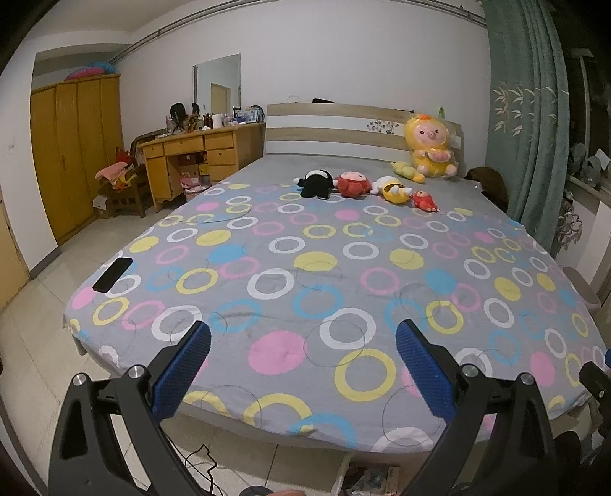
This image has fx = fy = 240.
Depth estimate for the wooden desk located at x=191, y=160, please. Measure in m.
1.943 m
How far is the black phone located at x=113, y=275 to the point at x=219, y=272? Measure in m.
0.364 m
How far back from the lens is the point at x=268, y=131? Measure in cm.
193.2 cm
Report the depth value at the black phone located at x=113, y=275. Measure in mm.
540 mm
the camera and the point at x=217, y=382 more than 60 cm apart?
nope
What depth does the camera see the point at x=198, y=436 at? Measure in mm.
555 mm
